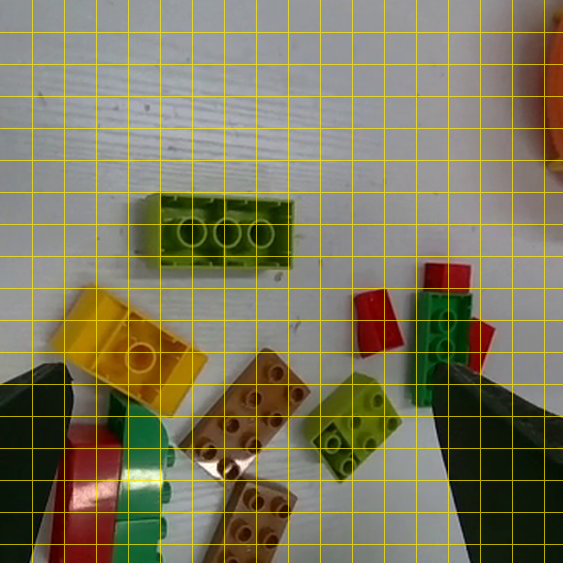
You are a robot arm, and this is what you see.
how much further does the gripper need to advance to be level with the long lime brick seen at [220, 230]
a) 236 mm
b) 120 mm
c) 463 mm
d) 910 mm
b
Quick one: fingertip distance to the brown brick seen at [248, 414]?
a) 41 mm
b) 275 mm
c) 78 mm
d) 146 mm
d
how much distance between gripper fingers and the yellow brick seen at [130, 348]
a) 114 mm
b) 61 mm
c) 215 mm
a
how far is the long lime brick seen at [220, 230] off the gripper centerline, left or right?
16 mm left
